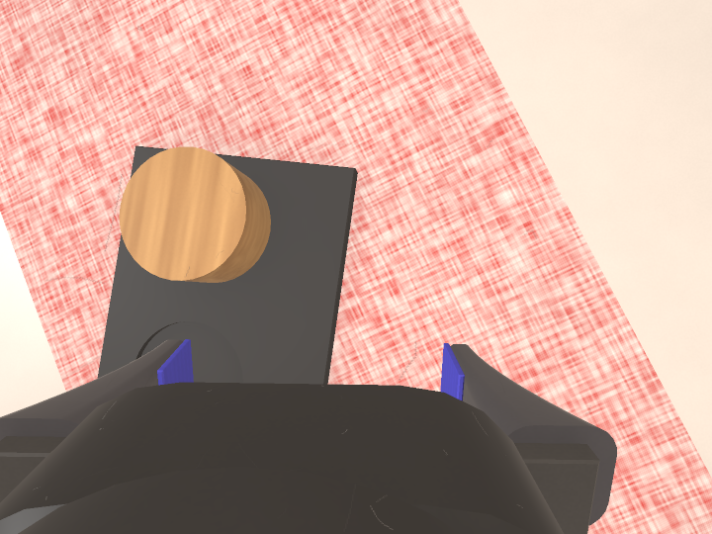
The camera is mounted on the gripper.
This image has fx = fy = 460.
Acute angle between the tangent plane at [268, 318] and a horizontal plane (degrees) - 0 degrees
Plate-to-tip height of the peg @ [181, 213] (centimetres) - 3 cm
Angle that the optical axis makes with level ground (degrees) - 81 degrees
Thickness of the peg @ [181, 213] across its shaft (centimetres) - 5 cm
